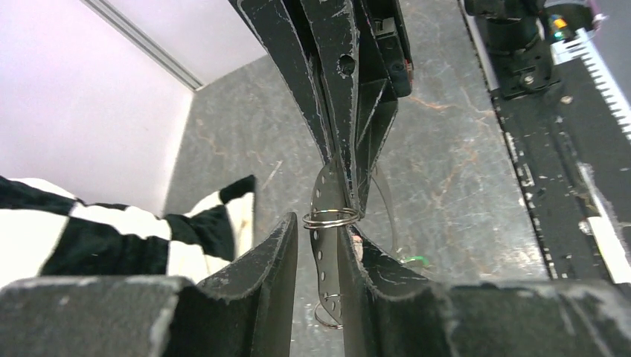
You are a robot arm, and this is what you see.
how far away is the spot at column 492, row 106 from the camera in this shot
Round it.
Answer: ~46 cm
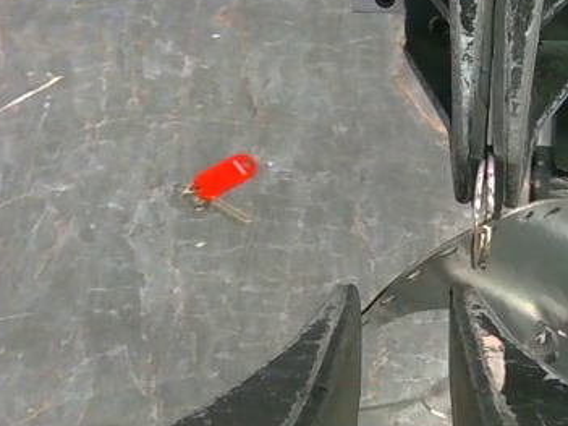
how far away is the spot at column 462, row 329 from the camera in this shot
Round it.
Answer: ~11 cm
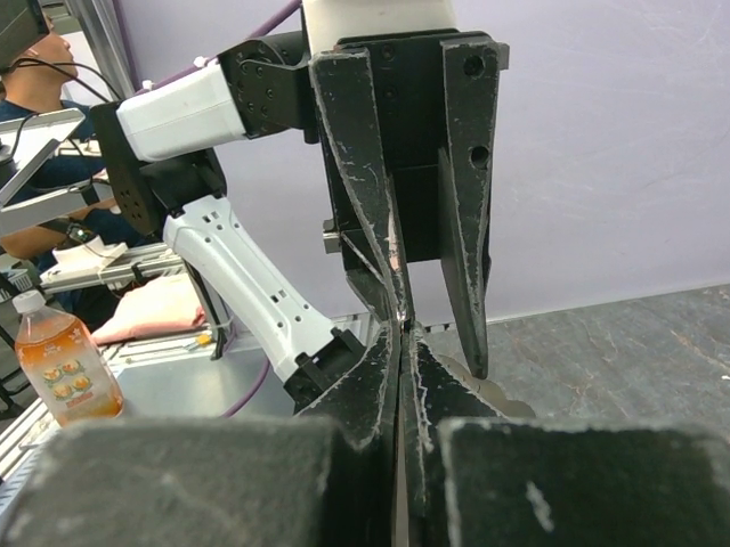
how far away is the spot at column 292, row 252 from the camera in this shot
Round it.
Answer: ~80 cm
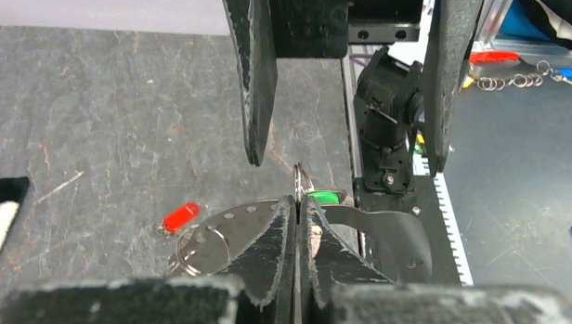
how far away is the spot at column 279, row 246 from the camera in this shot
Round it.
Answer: ~10 cm
